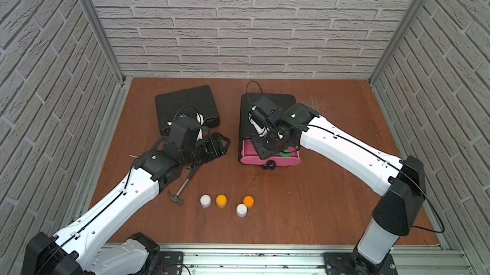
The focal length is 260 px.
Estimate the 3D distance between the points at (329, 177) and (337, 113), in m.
0.31
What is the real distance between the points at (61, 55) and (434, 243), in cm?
129.1
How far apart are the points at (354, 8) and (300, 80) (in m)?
0.38
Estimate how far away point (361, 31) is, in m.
1.07
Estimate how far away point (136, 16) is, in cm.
102.3
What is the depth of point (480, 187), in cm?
72.0
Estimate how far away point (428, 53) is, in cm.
91.9
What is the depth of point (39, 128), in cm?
74.8
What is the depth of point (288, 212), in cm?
85.7
